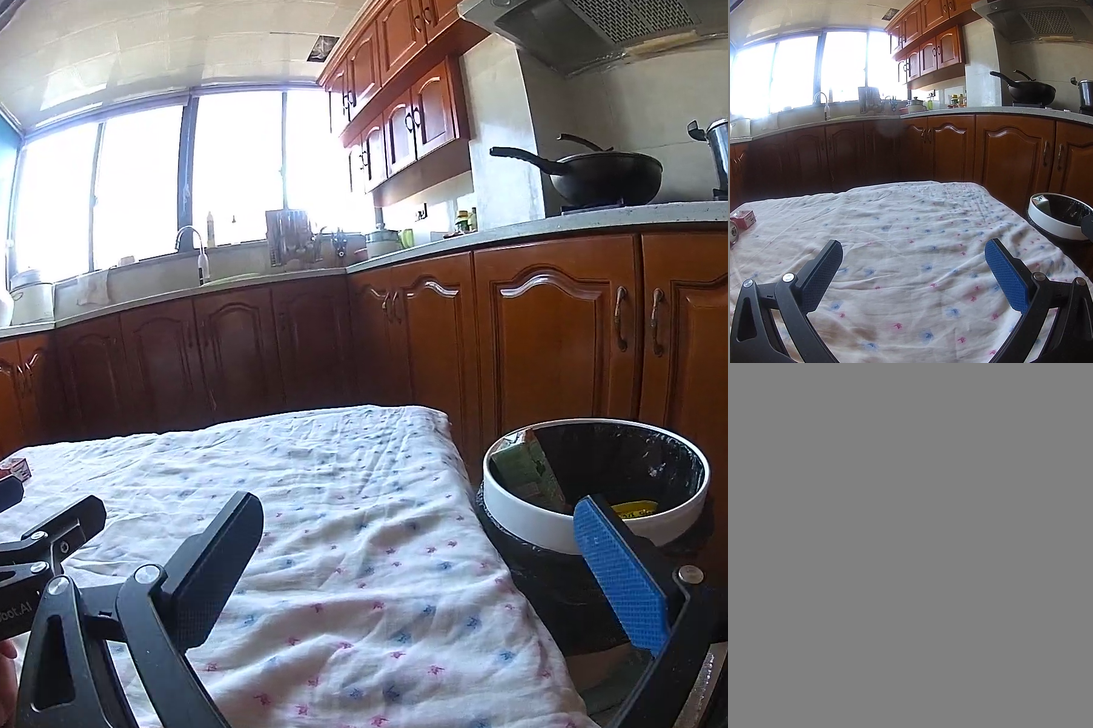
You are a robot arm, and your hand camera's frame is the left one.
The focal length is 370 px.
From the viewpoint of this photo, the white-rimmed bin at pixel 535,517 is 214 millimeters away.
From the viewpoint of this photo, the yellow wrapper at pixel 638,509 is 263 millimeters away.
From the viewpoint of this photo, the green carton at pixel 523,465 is 286 millimeters away.
